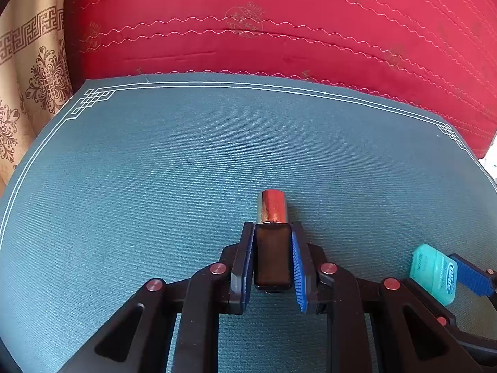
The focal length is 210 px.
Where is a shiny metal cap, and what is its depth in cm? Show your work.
Position in the image: (272, 208)
Opposite edges: (261, 205), (287, 206)
Span in pixels = √((287 − 261)² + (206 − 205)²) = 26 px
Physical span ≈ 1.5 cm
Distance from the camera = focal length × physical span / span in pixels = 210 × 1.5 / 26 = 12.1 cm
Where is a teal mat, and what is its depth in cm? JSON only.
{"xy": [171, 168], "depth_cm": 15.6}
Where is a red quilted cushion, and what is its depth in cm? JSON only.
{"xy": [291, 14], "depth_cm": 28.1}
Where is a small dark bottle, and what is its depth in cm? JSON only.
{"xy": [273, 254], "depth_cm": 9.7}
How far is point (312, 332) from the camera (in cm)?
9.3
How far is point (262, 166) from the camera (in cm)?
17.3
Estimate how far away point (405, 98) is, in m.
0.41
